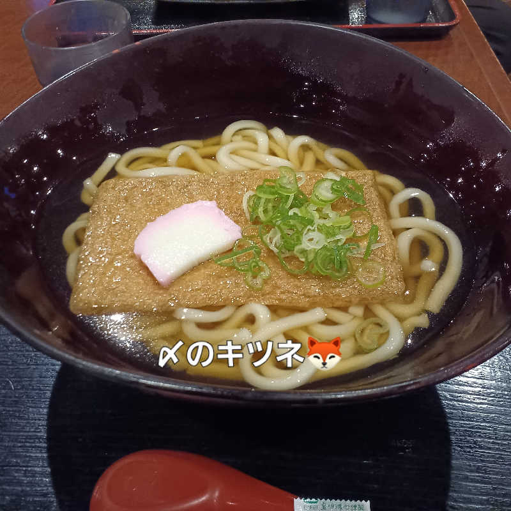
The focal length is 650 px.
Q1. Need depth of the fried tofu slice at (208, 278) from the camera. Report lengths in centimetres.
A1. 27.3 centimetres

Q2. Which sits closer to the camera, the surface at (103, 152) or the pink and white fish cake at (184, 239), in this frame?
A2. the pink and white fish cake at (184, 239)

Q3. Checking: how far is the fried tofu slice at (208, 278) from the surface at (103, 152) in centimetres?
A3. 10.1 centimetres

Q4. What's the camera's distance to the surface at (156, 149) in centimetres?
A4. 33.4 centimetres

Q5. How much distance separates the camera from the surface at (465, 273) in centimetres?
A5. 27.8 centimetres

